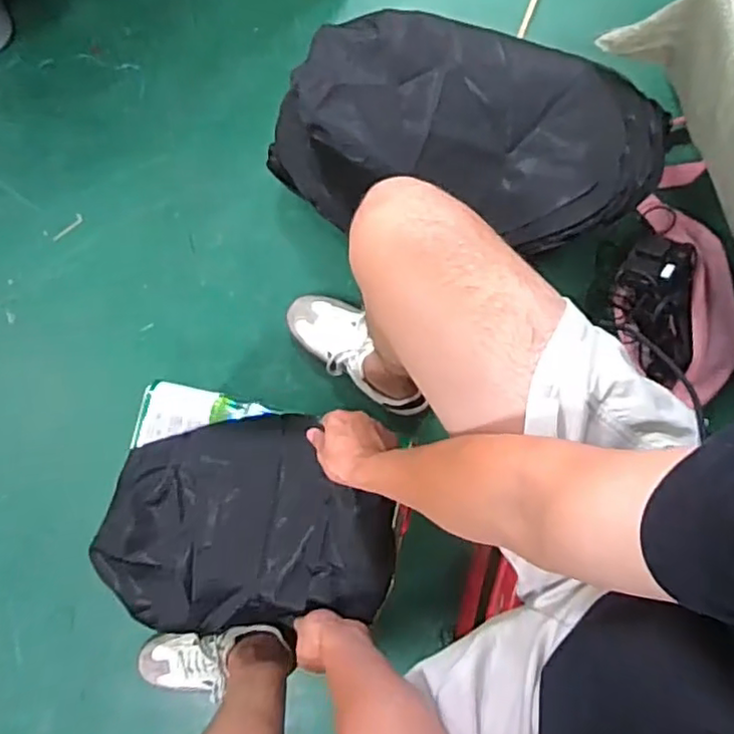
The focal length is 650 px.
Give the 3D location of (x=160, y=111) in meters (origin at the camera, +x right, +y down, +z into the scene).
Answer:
(-0.351, -0.433, 1.126)

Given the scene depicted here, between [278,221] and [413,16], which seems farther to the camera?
[278,221]

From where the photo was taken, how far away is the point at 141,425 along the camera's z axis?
0.84 metres

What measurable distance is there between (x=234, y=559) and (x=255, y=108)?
70.3 cm

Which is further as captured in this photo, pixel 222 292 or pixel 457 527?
pixel 222 292

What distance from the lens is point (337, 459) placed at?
69.3 cm

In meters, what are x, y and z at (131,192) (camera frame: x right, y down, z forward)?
(-0.399, -0.296, 1.125)

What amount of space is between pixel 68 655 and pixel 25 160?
2.719ft

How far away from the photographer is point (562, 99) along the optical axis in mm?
867

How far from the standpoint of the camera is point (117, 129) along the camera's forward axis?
1.13m

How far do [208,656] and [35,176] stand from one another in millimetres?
844

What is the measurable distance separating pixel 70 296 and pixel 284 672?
70.1cm

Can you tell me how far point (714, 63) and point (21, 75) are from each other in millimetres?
1102

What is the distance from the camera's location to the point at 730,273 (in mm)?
928

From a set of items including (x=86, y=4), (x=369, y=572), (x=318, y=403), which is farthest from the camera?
(x=86, y=4)

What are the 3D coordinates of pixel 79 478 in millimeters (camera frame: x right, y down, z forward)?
(-472, 184, 1089)

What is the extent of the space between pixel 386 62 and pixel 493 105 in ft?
0.50

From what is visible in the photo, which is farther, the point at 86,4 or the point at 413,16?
the point at 86,4

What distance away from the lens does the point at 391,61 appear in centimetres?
82.7

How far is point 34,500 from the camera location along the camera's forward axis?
3.581ft

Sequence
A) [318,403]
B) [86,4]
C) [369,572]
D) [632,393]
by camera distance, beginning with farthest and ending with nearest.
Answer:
[86,4] > [318,403] > [369,572] > [632,393]

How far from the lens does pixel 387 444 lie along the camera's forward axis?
0.71 m

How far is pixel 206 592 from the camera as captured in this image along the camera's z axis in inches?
31.33
